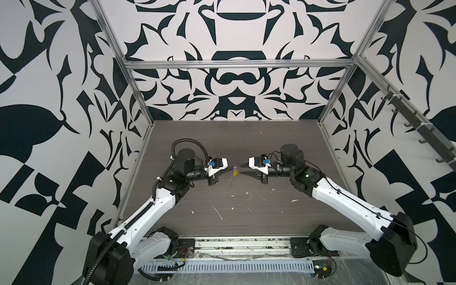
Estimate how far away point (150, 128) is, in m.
1.26
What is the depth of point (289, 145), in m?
0.59
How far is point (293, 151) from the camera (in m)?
0.57
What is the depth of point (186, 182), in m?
0.60
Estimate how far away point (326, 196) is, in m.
0.51
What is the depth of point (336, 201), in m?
0.50
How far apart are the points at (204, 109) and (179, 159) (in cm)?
67.3
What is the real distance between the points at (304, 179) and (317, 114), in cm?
83.8
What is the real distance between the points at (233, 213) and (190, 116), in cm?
70.2
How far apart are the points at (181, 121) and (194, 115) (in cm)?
10.7
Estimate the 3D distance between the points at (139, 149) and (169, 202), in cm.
73.5
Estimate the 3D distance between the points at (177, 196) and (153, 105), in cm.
81.3
